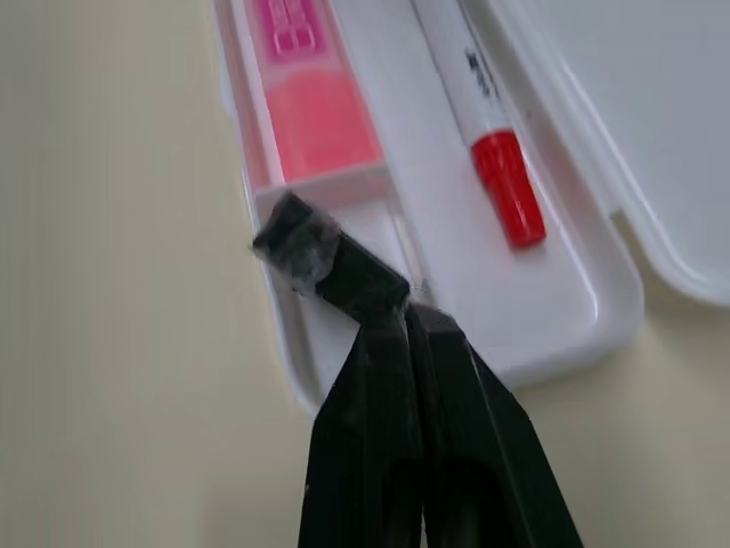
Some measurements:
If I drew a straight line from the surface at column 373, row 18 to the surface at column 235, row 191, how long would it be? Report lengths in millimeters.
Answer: Roughly 80 millimeters in a straight line.
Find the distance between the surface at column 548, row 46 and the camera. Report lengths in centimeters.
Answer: 13.6 centimeters or so.
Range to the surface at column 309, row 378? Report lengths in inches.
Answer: 4.4 inches from the camera.
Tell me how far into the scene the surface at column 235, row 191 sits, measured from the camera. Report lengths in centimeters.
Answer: It's roughly 13.5 centimeters from the lens.
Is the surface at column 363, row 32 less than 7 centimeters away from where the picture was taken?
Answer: No.
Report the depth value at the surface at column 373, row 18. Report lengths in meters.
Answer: 0.156 meters from the camera.
